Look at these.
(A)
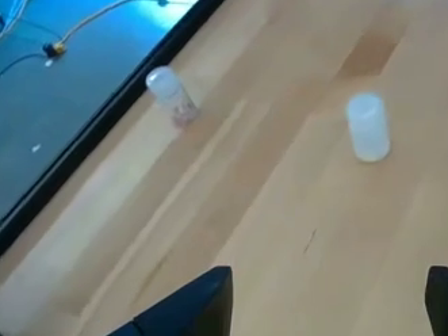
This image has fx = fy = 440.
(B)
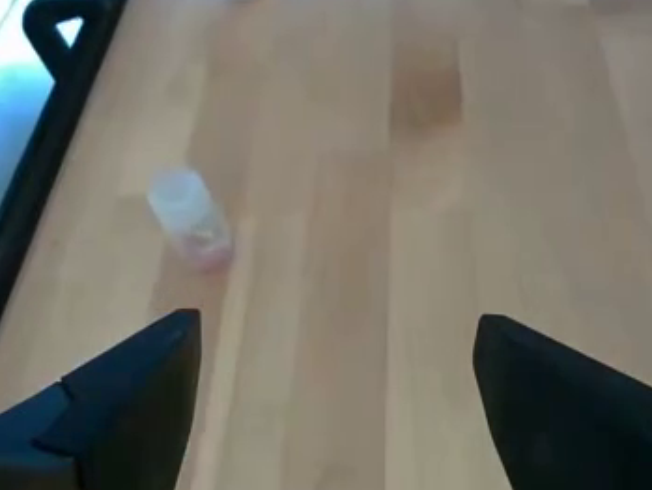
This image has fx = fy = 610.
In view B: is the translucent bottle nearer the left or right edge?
left
